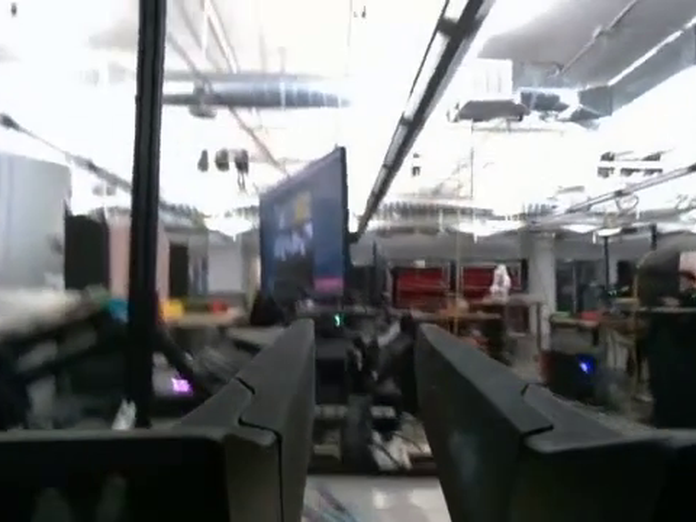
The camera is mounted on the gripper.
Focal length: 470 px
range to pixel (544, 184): 4.243 meters
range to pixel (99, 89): 3.470 meters
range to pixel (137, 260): 0.669 meters
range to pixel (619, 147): 4.110 meters
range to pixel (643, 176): 4.094 meters
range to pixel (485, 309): 4.088 meters
